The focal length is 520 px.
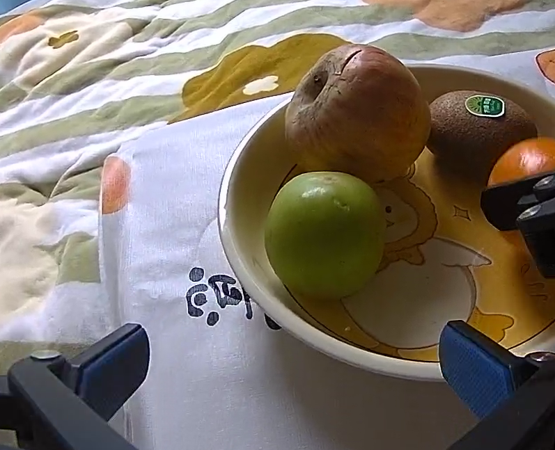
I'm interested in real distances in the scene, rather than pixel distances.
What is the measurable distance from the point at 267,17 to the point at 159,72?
204mm

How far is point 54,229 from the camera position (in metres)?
0.56

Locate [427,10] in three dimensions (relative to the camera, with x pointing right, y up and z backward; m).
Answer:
(0.244, 0.349, -0.770)

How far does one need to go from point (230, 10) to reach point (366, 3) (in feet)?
0.80

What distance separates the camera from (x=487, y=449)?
2.66 inches

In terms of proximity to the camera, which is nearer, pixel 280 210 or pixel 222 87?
pixel 280 210

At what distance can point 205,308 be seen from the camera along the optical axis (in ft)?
0.78

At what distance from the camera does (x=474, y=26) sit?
73.6cm

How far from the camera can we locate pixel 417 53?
67.8 centimetres

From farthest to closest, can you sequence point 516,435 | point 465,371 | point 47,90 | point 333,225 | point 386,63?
point 47,90 > point 386,63 > point 333,225 > point 465,371 > point 516,435

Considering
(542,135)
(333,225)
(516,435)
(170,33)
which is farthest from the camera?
(170,33)

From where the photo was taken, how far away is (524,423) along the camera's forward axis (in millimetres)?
73

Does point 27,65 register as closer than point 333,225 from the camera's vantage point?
No

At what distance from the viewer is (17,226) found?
575mm

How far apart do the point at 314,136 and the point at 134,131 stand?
503 millimetres

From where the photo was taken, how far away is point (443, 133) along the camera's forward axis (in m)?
0.25

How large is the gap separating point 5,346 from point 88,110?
1.338 feet

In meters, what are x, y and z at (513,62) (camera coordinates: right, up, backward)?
(0.174, 0.120, -0.343)

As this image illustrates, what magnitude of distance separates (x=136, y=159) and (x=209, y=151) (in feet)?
0.16

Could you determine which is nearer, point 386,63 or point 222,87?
point 386,63

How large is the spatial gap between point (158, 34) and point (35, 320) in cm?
60.0

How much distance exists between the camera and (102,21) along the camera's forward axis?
3.004 ft

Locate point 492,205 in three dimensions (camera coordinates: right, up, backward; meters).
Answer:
(0.082, 0.007, -0.187)
